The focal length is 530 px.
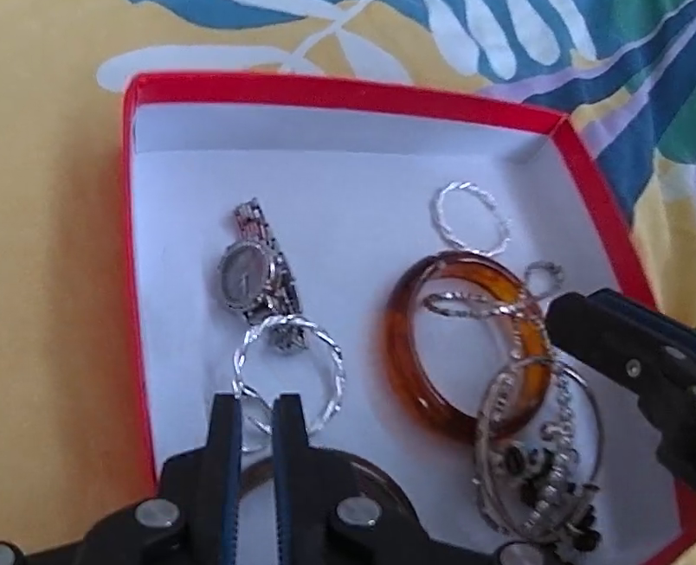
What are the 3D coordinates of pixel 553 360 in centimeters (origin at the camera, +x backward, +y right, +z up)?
(-20.0, 8.3, -3.1)

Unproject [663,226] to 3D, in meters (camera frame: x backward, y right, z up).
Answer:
(-0.278, 0.192, 0.032)

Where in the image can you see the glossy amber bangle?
(463, 346)

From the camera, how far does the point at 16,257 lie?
149 mm

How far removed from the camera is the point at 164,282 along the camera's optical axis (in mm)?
168

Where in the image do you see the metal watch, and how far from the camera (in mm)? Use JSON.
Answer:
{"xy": [255, 277], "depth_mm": 176}

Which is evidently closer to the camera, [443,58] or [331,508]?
[331,508]

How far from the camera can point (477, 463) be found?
0.565 ft

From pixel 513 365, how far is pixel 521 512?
0.06 meters

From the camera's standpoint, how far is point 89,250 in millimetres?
160

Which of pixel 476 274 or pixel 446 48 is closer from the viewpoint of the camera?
pixel 476 274

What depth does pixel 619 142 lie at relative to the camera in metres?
0.29

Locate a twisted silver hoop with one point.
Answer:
[290,359]

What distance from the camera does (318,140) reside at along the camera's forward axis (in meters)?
0.21

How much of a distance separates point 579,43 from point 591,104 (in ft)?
0.28

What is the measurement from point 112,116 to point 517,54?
10.21 inches

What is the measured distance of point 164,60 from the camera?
0.677 ft

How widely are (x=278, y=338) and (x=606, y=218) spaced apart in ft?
0.53

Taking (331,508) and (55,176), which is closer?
(331,508)

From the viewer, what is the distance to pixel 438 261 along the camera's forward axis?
201 millimetres
